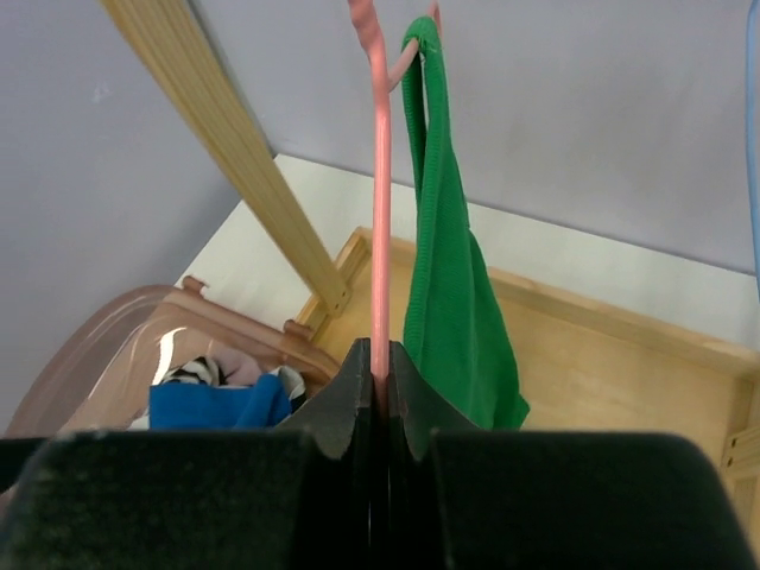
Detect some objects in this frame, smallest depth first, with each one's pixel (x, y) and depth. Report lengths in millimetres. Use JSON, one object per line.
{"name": "wooden post", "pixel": [169, 39], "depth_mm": 316}
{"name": "blue cloth", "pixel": [171, 405], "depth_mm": 536}
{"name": "wooden tray", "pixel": [584, 363], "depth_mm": 597}
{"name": "clear plastic bin", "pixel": [101, 378], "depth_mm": 672}

